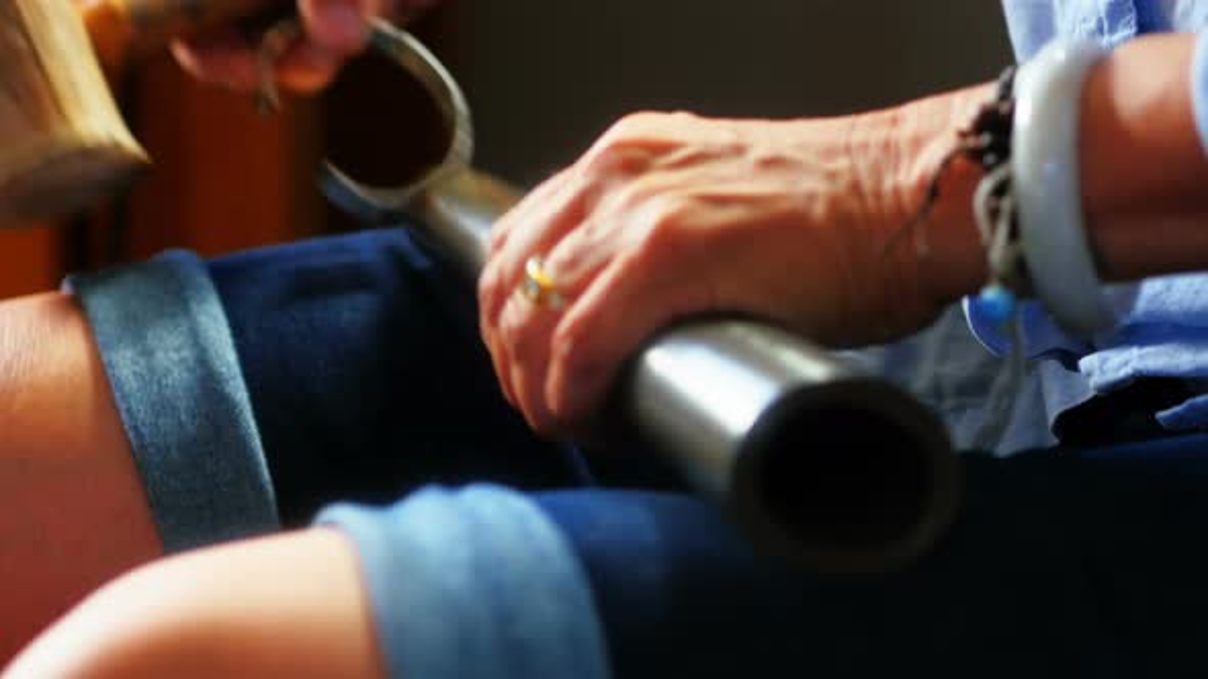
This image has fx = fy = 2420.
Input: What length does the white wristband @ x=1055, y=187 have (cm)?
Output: Around 7.3 centimetres, longest side.
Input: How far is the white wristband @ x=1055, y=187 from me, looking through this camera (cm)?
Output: The camera is 61.3 centimetres from the white wristband @ x=1055, y=187.
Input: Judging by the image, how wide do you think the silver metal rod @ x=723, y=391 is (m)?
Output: Around 0.038 metres across.
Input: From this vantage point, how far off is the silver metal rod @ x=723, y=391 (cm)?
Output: 56.6 centimetres or so.
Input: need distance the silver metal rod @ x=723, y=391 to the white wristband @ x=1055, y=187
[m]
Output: Estimated: 0.110 metres.
